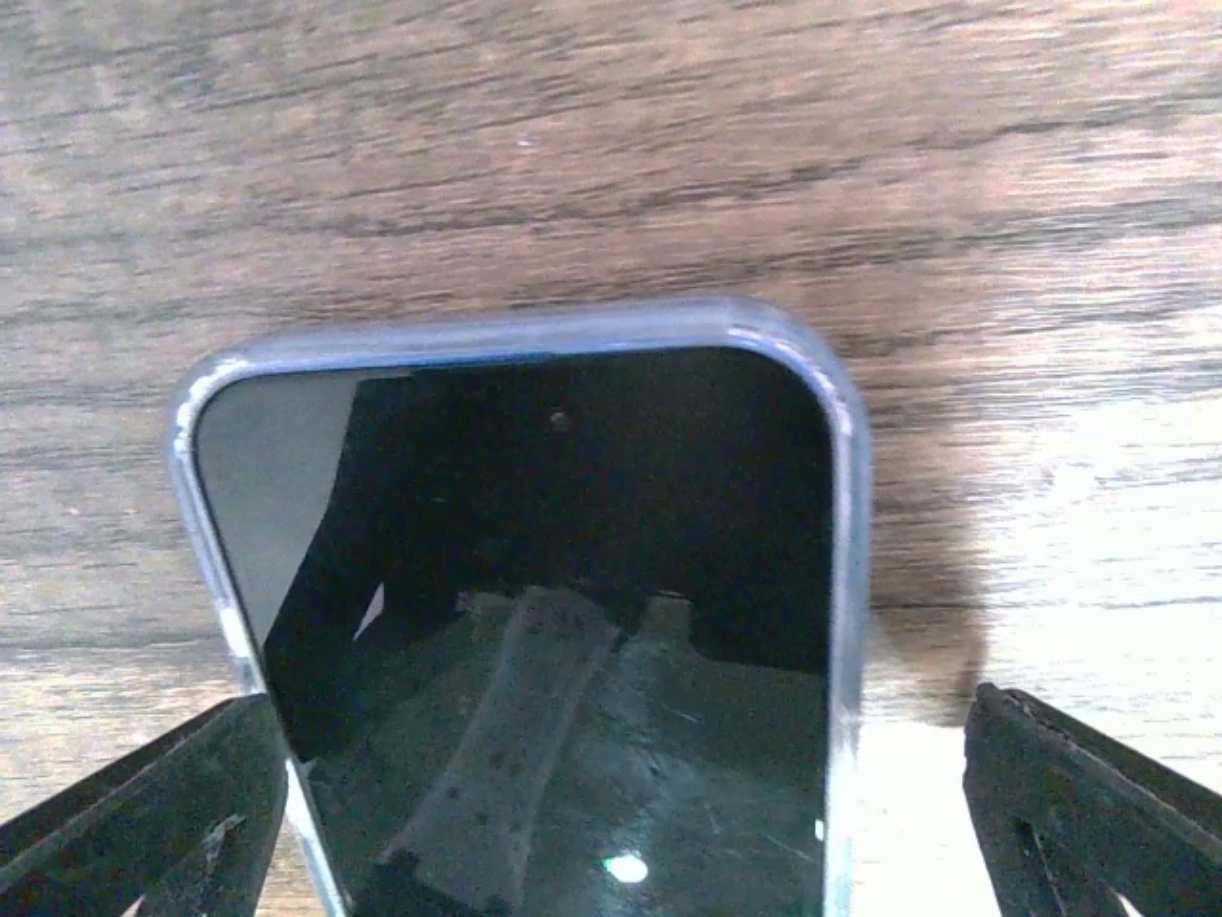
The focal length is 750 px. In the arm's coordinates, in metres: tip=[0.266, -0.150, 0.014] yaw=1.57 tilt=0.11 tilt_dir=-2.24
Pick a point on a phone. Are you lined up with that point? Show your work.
Phone: at (535, 574)
Going straight down, the gripper lands at: (623, 737)
Error right in the image: about -0.010 m
Error up in the image: about 0.025 m
Image right, in the arm's axes = (cos(yaw), sin(yaw)) = (cos(1.57), sin(1.57)) = (0.001, 1.000)
Image up, in the arm's axes = (-sin(yaw), cos(yaw)) = (-1.000, 0.001)
Move = error right * image right + error up * image up = -0.010 * (0.001, 1.000) + 0.025 * (-1.000, 0.001) = (-0.025, -0.010) m
New position = tip + move = (0.266, -0.150) + (-0.025, -0.010) = (0.241, -0.160) m
Length of the move = sqrt((-0.025)^2 + (-0.010)^2) = 0.027 m
Lined up (within 0.02 m)? 0.027 >= 0.02, so no
